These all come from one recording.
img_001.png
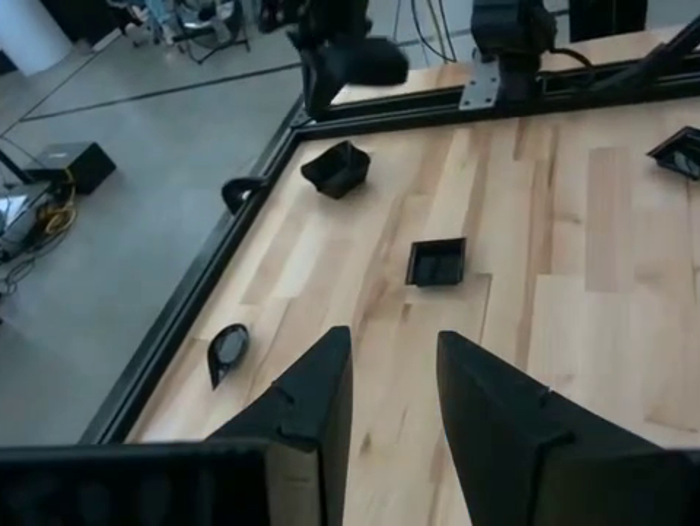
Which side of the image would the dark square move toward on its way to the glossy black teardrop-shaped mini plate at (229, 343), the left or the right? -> left
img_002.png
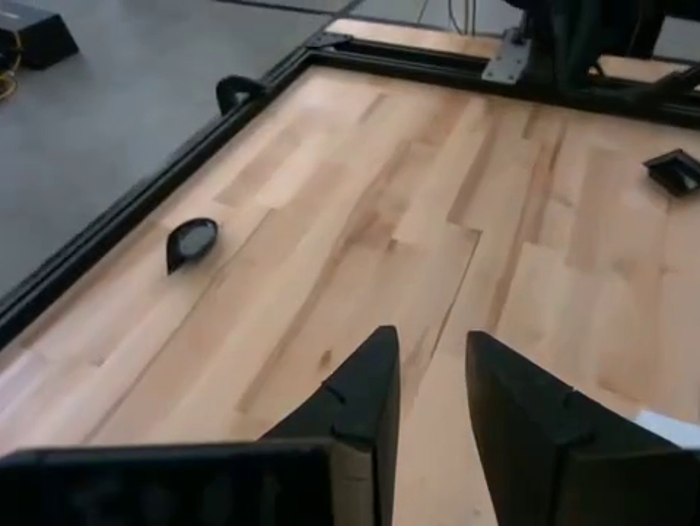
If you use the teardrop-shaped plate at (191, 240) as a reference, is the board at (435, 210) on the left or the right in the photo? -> right
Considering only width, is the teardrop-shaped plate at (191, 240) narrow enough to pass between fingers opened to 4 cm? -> no
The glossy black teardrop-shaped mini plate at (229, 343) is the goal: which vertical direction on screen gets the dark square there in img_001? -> down
